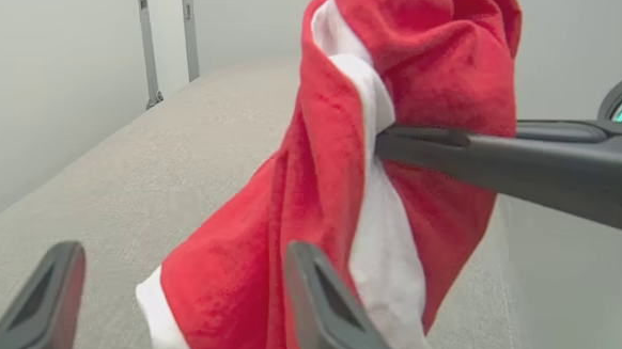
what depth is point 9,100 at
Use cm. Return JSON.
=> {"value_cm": 87.3}
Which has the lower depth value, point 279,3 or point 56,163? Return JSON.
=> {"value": "point 56,163"}
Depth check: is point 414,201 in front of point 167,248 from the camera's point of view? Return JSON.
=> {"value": true}
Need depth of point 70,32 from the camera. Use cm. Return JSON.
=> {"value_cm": 105.0}
